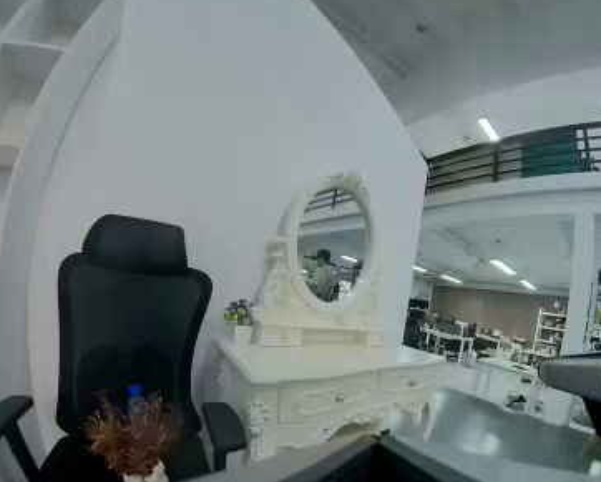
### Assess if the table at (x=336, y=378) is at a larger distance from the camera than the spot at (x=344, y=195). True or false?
False

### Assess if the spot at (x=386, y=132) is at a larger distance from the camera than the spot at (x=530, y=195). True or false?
False

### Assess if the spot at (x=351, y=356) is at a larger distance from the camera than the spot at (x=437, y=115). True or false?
False

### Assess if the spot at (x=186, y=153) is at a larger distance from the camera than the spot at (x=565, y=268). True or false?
False

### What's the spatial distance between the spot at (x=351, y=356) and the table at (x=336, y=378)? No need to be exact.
Roughly 25 cm

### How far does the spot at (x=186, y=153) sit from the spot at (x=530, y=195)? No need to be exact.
Roughly 339 cm

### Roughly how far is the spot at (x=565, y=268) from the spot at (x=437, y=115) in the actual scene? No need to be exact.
Roughly 392 cm

